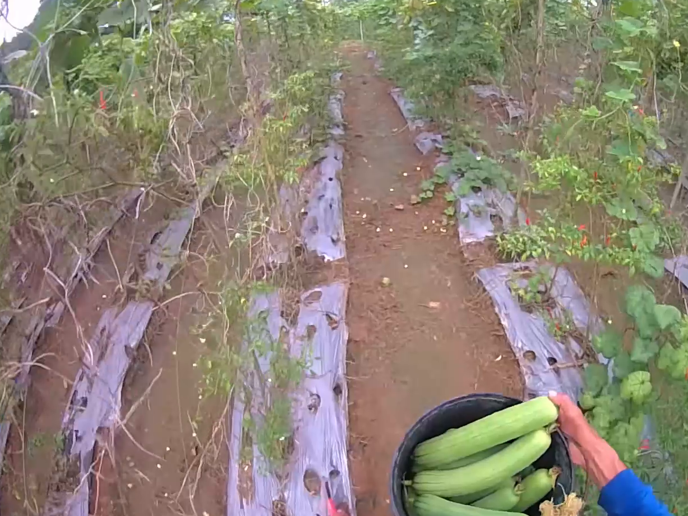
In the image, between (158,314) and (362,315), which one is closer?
(362,315)

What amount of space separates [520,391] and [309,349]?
3.438 feet

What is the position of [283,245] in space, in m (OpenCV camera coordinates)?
(-0.382, -0.080, 2.141)

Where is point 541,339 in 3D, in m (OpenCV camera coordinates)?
(0.945, 0.392, 1.434)

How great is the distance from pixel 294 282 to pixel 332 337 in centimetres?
43.5

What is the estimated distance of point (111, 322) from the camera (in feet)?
6.87

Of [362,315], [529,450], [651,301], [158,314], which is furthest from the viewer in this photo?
[158,314]

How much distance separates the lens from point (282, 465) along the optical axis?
3.997 ft

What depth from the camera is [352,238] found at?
251.4 cm

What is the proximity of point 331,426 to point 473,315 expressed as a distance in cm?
97.8

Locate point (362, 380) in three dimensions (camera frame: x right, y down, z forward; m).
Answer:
(0.080, 0.590, 1.584)

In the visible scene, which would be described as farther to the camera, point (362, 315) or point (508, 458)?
point (362, 315)

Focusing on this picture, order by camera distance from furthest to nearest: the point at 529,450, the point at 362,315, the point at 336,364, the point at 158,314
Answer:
the point at 158,314 → the point at 362,315 → the point at 336,364 → the point at 529,450

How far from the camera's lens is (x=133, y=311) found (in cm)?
215.1

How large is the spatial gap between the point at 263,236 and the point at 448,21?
8.682ft

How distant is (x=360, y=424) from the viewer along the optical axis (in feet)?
4.67

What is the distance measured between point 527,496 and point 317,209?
2.42 m

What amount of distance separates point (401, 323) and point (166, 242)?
2144 mm

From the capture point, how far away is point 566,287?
1.57m

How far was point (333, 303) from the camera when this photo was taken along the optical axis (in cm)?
190.4

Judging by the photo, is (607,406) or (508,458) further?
(607,406)

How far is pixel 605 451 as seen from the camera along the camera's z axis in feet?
1.13

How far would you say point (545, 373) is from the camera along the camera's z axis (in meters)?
1.32
